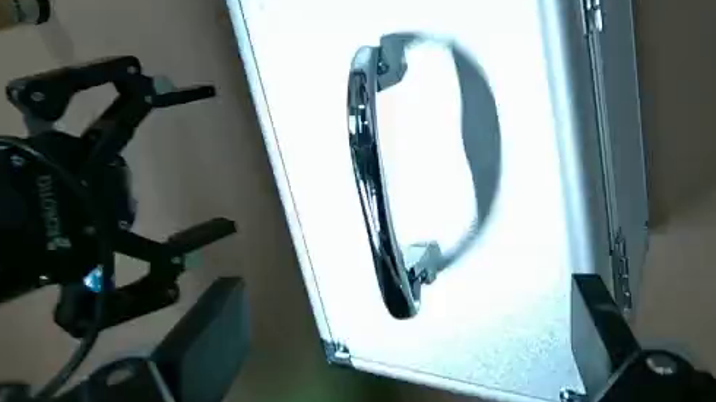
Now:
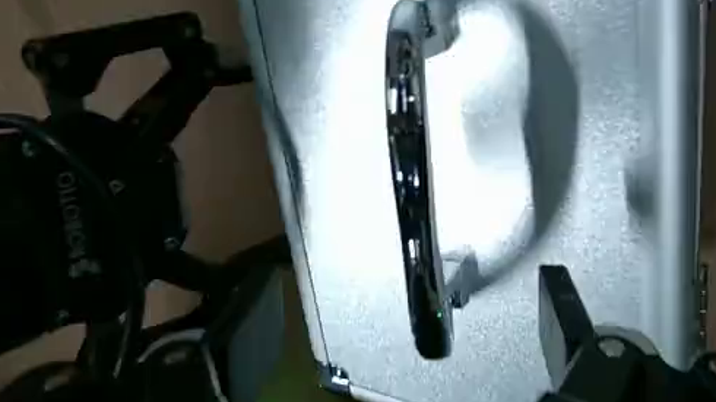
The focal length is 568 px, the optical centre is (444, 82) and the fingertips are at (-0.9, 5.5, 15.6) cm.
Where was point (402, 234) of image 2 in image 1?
[367, 229]
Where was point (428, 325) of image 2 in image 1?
[394, 294]
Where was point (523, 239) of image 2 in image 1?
[472, 226]
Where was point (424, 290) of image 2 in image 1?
[388, 269]
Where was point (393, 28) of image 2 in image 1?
[354, 68]
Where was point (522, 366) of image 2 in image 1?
[483, 328]
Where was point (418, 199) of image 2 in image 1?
[375, 201]
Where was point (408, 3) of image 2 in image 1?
[366, 49]
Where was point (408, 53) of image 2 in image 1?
[363, 87]
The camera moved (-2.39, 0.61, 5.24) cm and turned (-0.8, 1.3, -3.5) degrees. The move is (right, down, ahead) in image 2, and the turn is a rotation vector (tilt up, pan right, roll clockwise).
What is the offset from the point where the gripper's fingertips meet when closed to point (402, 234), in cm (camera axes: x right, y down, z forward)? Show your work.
In image 1: (367, 229)
Lens distortion: small
Without the rotation = (367, 229) rotated by (0.8, -1.3, 3.5) degrees = (346, 216)
Parallax in x = 346 − 402 = -56 px
Pixels from centre = 346 − 444 = -98 px
Depth = (focal length × move right − pixels from centre × move ahead) / parallax = (568 × (-2.39) − (-98) × 5.24) / (-56) = (-1357.52 − (-513.52)) / (-56) = -844 / (-56) = 15.1 cm
Right of the camera = (x − centre x) × depth / focal length = (402 − 444) × 15.1 / 568 = -1.1 cm
Down from the camera = (y − centre y) × depth / focal length = (234 − 82) × 15.1 / 568 = 4.0 cm
From the fingertips = (right, down, depth) − fingertips = (-1.1, 4.0, 15.1) − (-0.9, 5.5, 15.6) = (-0.2, -1.5, -0.5) cm
Between the fingers? maybe
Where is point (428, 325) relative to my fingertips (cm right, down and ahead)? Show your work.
In image 1: (394, 294)
Lens distortion: small
Without the rotation = (394, 294) rotated by (0.8, -1.3, 3.5) degrees = (369, 282)
Parallax in x = 369 − 428 = -59 px
Pixels from centre = 369 − 444 = -75 px
Depth = (focal length × move right − pixels from centre × move ahead) / parallax = (568 × (-2.39) − (-75) × 5.24) / (-59) = (-1357.52 − (-393)) / (-59) = -964.52 / (-59) = 16.3 cm
Right of the camera = (x − centre x) × depth / focal length = (428 − 444) × 16.3 / 568 = -0.5 cm
Down from the camera = (y − centre y) × depth / focal length = (325 − 82) × 16.3 / 568 = 7.0 cm
From the fingertips = (right, down, depth) − fingertips = (-0.5, 7.0, 16.3) − (-0.9, 5.5, 15.6) = (0.4, 1.5, 0.7) cm
Between the fingers? maybe
